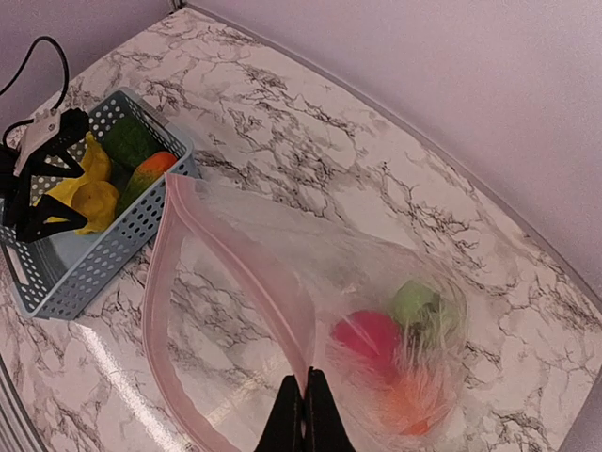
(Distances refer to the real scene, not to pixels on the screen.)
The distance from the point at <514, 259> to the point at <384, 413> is 26.4 centimetres.
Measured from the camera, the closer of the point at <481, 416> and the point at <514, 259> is the point at <481, 416>.
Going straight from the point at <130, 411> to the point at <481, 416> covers 41.8 centimetres.
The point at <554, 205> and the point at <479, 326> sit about 19.9 centimetres from each other.
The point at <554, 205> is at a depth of 34.5 centimetres.
